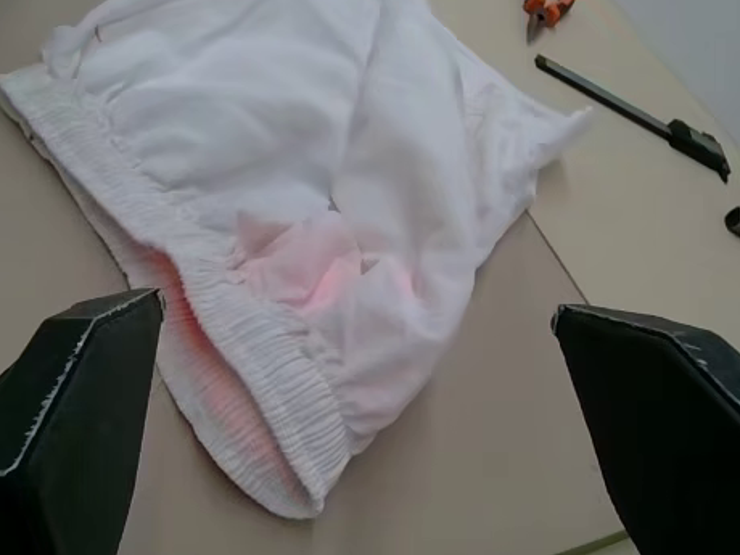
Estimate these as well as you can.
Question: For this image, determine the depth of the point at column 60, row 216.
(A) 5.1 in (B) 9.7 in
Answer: B

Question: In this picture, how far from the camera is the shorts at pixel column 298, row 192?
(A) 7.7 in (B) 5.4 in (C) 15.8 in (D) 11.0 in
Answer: D

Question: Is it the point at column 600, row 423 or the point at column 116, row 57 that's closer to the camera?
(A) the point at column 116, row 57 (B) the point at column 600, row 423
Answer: B

